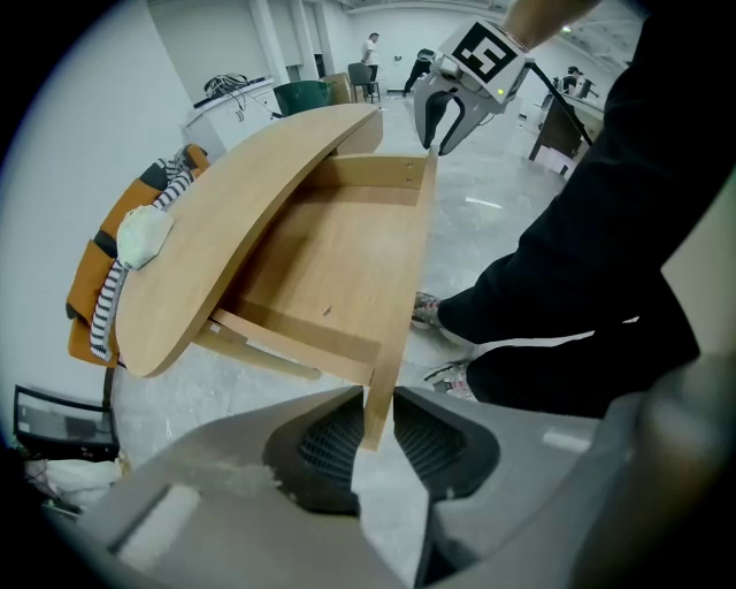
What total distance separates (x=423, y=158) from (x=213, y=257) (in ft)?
1.092

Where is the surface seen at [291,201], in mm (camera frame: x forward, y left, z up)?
(314, 168, 208)

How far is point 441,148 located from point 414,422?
327 mm

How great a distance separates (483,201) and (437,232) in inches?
16.16

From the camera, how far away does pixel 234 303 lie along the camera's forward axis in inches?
9.32

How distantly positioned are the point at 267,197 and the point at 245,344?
232 mm

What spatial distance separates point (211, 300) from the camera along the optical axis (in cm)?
14.1

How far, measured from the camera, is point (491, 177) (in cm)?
88.6

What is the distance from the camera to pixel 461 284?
1.952 ft

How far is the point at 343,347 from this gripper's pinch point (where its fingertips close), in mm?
86

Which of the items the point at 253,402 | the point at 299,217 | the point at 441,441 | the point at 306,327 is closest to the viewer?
the point at 441,441

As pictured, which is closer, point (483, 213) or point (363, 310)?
point (363, 310)

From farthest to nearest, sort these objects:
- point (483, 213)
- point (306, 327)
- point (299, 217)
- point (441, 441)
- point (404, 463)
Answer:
point (483, 213), point (404, 463), point (299, 217), point (306, 327), point (441, 441)

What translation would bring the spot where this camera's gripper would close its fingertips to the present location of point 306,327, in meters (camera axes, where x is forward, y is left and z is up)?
(0.089, 0.087, 0.023)

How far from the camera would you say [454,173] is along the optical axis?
2.980 ft

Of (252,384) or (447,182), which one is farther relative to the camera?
(447,182)

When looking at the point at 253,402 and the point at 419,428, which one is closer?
the point at 419,428

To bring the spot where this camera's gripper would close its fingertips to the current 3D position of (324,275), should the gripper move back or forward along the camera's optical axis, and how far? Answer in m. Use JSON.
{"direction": "forward", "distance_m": 0.114}

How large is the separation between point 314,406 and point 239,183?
1.190 feet

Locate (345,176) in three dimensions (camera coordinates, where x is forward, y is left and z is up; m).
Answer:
(0.293, 0.052, 0.244)

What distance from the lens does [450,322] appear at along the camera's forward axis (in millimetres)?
436

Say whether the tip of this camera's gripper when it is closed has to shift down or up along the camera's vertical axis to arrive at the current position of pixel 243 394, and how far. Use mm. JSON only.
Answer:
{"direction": "down", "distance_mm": 276}

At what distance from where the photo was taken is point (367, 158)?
0.253 metres

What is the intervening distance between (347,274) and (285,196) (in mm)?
140

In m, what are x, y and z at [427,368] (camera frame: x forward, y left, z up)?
(0.497, -0.165, -0.202)

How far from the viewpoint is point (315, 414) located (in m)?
0.068

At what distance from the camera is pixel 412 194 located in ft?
0.906
